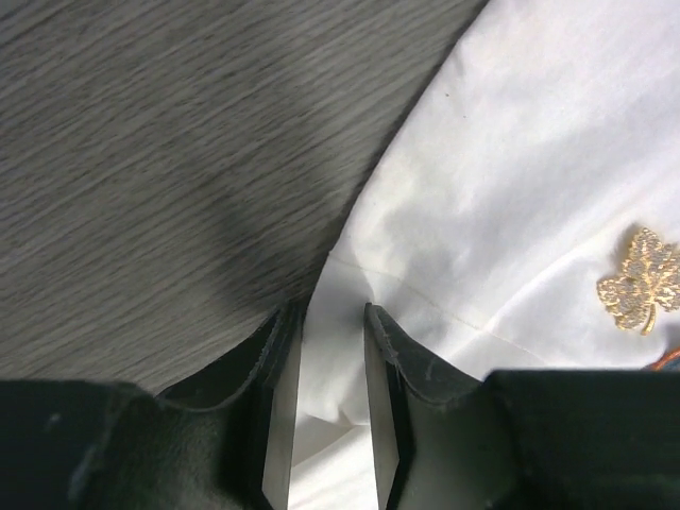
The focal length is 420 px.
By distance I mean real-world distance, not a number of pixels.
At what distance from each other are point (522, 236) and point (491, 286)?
2.3 cm

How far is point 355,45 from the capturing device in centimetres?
12.0

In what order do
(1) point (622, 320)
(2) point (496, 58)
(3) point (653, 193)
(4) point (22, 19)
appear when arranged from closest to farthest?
(4) point (22, 19)
(2) point (496, 58)
(3) point (653, 193)
(1) point (622, 320)

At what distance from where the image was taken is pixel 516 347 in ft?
0.582

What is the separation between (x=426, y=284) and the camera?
156 mm

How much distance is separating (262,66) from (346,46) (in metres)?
0.025

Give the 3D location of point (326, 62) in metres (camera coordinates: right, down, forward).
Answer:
(-0.004, -0.057, 0.121)

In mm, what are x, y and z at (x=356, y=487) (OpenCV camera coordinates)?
(7, 105, 190)

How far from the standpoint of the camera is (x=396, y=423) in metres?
0.068

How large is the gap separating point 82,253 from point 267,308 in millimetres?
61

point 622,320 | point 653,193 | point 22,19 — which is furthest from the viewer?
point 622,320

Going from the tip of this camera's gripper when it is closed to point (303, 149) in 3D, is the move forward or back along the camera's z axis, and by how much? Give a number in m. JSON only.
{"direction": "back", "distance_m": 0.020}

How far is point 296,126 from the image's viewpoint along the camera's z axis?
4.97 inches

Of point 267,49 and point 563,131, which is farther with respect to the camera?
point 563,131

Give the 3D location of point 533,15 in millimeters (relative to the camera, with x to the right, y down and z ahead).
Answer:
(58, -73, 124)

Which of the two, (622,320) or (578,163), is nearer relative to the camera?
(578,163)

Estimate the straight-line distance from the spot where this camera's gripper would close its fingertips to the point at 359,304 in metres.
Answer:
0.011

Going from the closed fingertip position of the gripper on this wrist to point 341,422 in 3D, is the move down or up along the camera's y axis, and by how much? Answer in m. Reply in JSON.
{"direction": "down", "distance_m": 0.051}

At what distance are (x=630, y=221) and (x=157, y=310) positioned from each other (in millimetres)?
178

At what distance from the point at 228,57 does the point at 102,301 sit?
0.285ft

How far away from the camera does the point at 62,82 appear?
4.37 inches

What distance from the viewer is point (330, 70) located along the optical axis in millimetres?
122

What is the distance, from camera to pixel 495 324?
172mm

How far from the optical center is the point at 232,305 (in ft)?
0.477

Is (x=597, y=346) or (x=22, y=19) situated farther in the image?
(x=597, y=346)

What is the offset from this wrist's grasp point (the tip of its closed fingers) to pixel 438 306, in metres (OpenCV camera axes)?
(0.041, 0.001, 0.012)

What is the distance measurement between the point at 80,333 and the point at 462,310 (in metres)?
0.138
